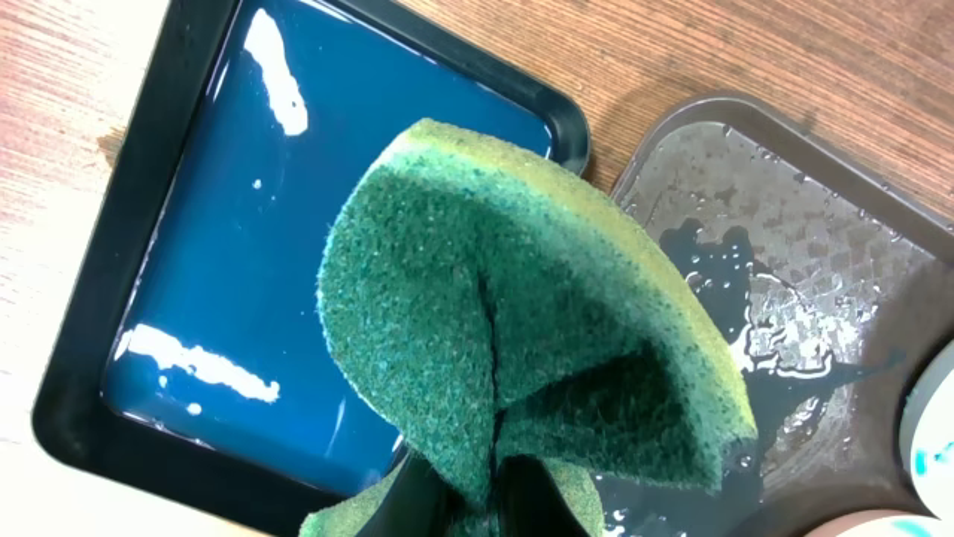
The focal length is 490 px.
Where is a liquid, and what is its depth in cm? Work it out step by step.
Location: (224, 375)
Opposite edges: (241, 457), (407, 47)
Span in pixels = √((407 − 241)² + (457 − 47)²) = 442 px
Physical span ≈ 25.1 cm
Distance from the camera = focal length × physical span / span in pixels = 490 × 25.1 / 442 = 27.8 cm
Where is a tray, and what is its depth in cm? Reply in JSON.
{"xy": [810, 254], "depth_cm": 28.2}
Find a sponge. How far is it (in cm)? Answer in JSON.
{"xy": [522, 334], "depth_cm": 7.5}
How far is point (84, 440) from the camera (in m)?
0.256
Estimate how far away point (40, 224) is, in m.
0.250
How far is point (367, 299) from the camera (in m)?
0.075
